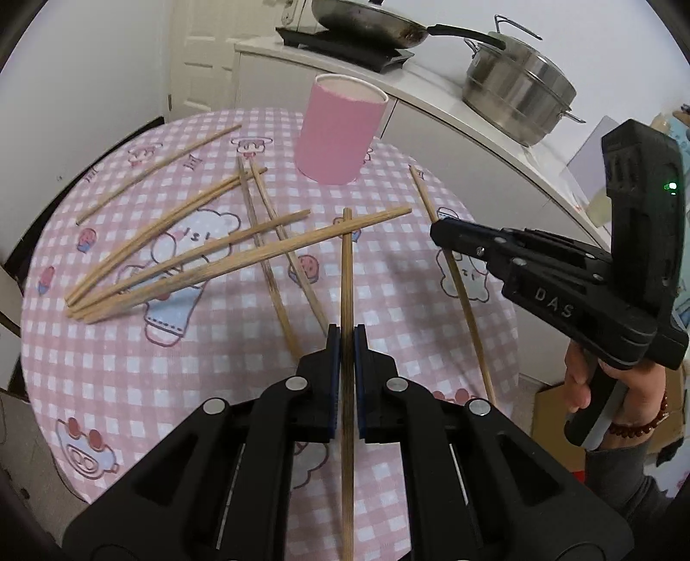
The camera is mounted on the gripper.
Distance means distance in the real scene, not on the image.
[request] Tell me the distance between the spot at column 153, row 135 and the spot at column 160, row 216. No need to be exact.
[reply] 18 cm.
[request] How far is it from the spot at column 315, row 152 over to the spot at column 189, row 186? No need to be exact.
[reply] 14 cm.
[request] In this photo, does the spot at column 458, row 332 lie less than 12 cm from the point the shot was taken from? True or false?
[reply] False.
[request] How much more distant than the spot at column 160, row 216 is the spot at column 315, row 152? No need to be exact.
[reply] 6 cm.
